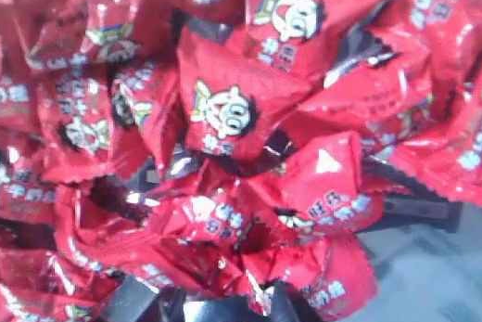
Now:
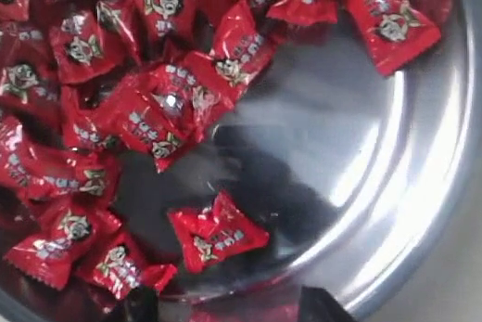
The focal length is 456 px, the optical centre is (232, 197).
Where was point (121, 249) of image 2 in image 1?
out of view
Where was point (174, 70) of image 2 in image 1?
[213, 207]
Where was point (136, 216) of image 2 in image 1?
out of view
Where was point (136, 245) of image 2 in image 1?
out of view
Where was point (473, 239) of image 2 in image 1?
out of view
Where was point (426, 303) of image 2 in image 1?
out of view
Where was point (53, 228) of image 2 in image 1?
out of view
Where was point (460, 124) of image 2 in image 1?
out of view
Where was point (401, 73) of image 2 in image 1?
out of view
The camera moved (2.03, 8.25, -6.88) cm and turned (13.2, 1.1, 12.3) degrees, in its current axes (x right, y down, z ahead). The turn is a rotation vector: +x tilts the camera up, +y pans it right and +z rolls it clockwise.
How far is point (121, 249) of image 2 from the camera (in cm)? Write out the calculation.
In image 1: out of view, so can't triangulate
Depth: about 20.0 cm
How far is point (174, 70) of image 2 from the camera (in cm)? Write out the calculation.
In image 1: (213, 207)
Lens distortion: small
Corrected for the turn = (213, 207) rotated by (-13.2, -1.1, -12.3) degrees = (218, 319)
Shift in y = 319 - 70 = 249 px
Pixels from centre = 319 - 197 = 122 px
Depth = (focal length * move down - pixels from centre * move ahead) / shift = (456 * 8.25 - 122 * (-6.88)) / 249 = (3762 - (-839.36)) / 249 = 4601.36 / 249 = 18.5 cm
